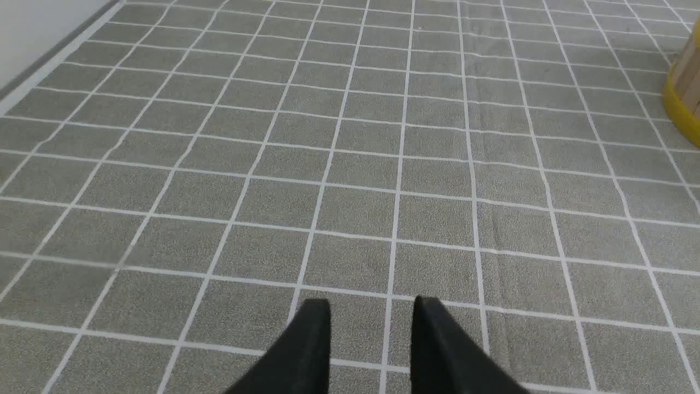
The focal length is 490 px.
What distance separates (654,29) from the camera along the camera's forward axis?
51.7 cm

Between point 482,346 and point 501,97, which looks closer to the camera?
point 482,346

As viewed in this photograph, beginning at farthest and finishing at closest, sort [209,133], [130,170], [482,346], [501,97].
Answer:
1. [501,97]
2. [209,133]
3. [130,170]
4. [482,346]

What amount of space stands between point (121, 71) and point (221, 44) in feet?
0.299

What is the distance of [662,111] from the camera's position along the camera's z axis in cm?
40.2

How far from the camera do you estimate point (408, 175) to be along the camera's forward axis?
0.333 meters

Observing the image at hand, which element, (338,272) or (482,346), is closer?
(482,346)

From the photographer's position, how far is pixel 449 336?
95mm

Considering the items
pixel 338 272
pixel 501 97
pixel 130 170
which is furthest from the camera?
pixel 501 97

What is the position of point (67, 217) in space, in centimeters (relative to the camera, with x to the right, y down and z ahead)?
(-16.9, 0.8, 29.4)

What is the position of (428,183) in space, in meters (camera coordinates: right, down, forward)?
(0.050, -0.013, 0.329)

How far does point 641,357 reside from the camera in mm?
242

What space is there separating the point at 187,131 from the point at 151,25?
0.183 m

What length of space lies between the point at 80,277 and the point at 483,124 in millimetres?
289

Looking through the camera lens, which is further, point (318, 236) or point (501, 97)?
point (501, 97)

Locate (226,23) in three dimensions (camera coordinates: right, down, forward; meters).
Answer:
(-0.125, -0.178, 0.491)

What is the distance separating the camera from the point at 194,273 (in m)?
0.267

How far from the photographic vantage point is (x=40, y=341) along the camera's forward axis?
23.6cm

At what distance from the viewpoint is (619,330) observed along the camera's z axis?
0.252m

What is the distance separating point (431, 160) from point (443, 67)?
13.6 centimetres

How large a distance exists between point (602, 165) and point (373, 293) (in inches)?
7.85

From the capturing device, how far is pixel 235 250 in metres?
0.280

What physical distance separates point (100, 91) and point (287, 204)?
0.200 m
